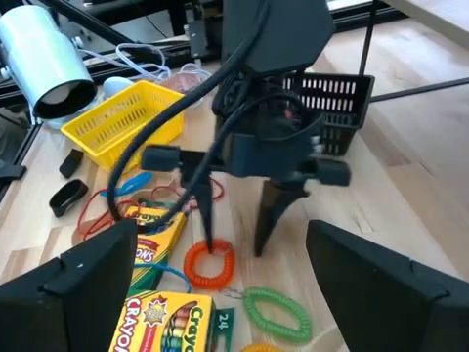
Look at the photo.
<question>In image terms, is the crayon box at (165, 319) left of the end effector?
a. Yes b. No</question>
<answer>a</answer>
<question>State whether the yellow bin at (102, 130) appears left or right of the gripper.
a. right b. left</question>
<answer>b</answer>
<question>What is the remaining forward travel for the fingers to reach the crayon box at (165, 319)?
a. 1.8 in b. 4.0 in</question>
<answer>b</answer>
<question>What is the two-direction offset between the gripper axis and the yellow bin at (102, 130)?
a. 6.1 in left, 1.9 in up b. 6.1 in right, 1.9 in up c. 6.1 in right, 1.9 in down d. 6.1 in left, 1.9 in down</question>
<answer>d</answer>
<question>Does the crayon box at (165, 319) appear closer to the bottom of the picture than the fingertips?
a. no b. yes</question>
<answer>b</answer>
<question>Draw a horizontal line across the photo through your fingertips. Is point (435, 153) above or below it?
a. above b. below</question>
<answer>a</answer>
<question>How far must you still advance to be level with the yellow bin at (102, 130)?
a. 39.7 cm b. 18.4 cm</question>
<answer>a</answer>
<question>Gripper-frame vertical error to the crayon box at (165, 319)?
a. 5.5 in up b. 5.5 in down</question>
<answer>b</answer>
